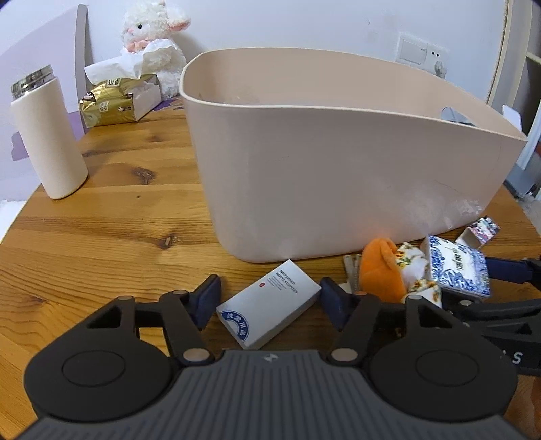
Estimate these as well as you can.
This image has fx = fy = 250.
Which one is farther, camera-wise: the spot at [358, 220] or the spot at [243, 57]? the spot at [243, 57]
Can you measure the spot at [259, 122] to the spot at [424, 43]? approximately 0.67 metres
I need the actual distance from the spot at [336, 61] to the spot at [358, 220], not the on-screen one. approximately 0.21 metres
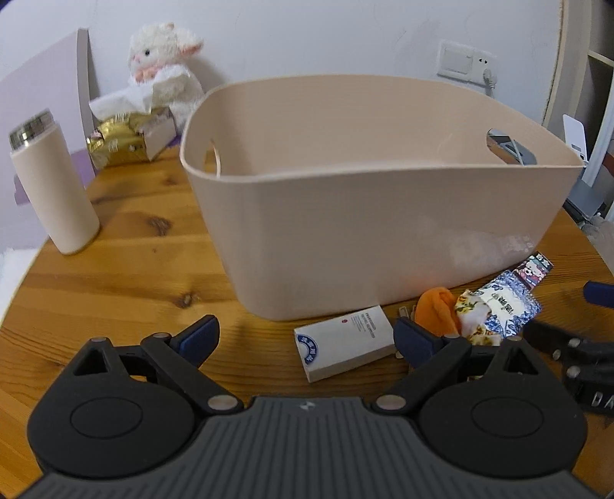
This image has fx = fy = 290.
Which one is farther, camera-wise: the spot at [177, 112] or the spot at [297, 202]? the spot at [177, 112]
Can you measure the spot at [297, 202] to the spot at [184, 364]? approximately 0.07 metres
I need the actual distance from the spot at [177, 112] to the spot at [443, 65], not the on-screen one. approximately 0.55 metres
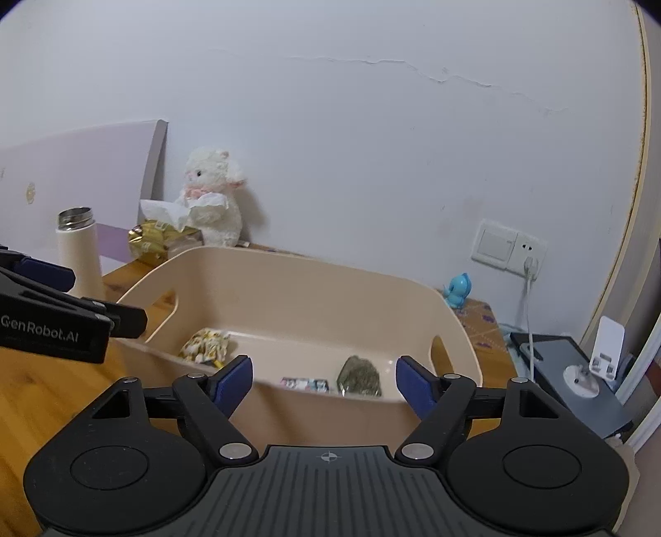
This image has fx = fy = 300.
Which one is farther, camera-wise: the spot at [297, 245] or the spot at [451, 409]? the spot at [297, 245]
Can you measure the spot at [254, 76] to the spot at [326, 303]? approximately 0.54 metres
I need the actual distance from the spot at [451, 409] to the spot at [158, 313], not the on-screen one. approximately 0.43 metres
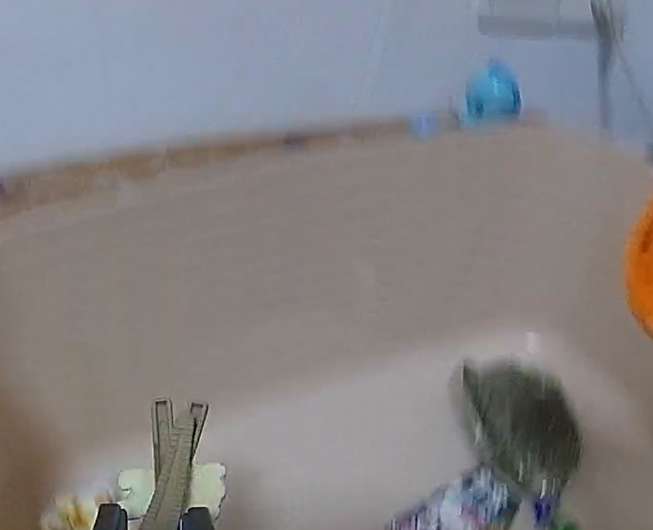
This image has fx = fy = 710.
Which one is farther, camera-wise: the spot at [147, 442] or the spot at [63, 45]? the spot at [63, 45]
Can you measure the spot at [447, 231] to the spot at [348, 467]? approximately 0.11 metres
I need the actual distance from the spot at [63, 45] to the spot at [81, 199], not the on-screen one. approximately 0.13 metres
